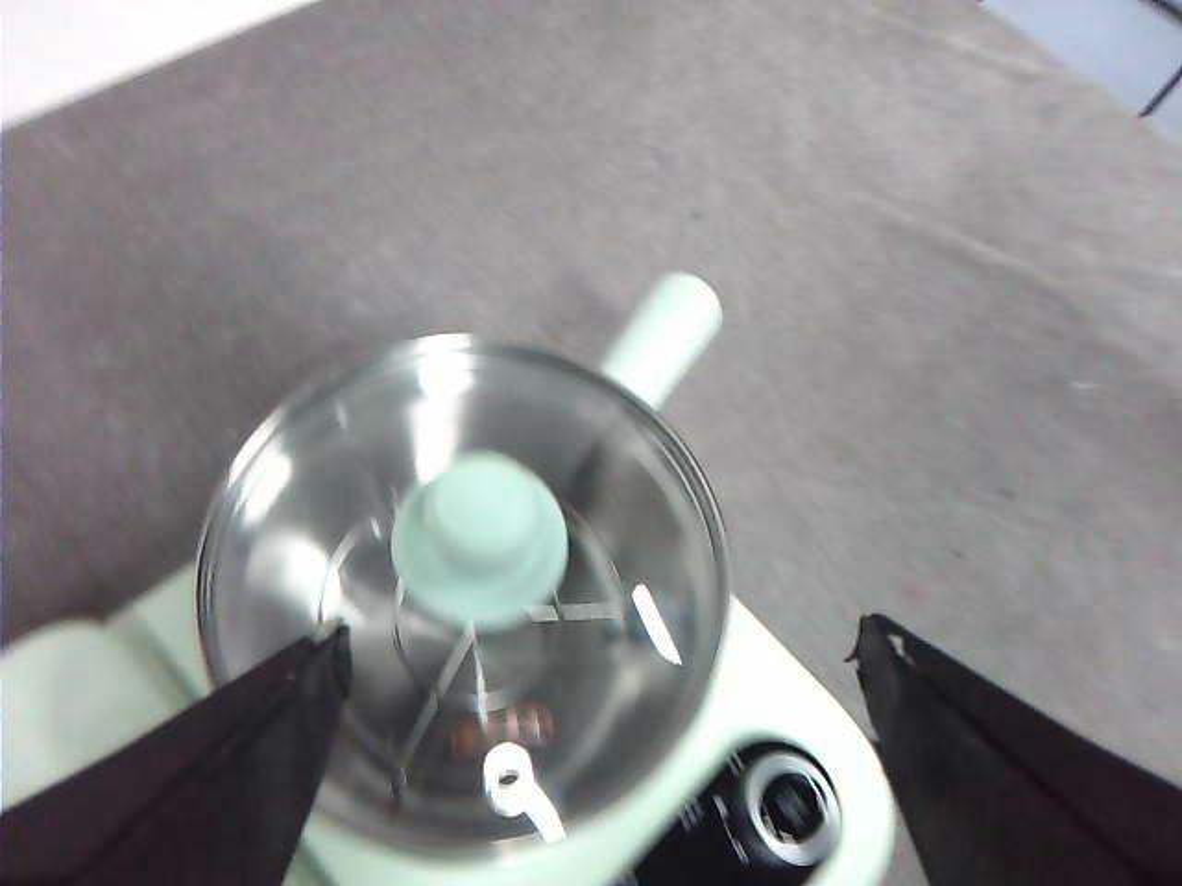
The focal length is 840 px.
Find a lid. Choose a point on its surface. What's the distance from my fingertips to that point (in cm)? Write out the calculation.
Where the fingertips would meet: at (611, 645), depth ~ 12.3 cm
Lid: at (506, 526), depth ~ 22.2 cm
Ahead = object depth - fingertip depth = 22.2 - 12.3 = 9.9 cm
Right of the fingertips ~ -2.7 cm
Down from the fingertips ~ -0.8 cm
Distance = sqrt(ahead**2 + right**2 + down**2) = sqrt(9.9**2 + (-2.7)**2 + (-0.8)**2) = 10.3 cm
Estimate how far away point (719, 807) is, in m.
0.315
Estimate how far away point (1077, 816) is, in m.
0.073
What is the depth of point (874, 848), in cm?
32.0
